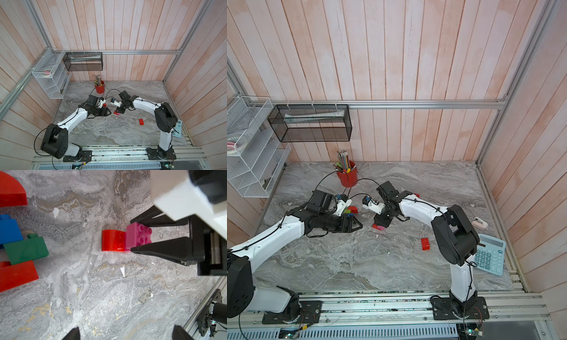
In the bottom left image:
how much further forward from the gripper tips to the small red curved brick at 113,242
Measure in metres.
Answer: 0.115 m
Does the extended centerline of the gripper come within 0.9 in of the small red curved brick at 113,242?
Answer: no
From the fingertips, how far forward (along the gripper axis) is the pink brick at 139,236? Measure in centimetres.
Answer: 10.1 cm
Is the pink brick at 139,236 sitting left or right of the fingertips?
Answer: right
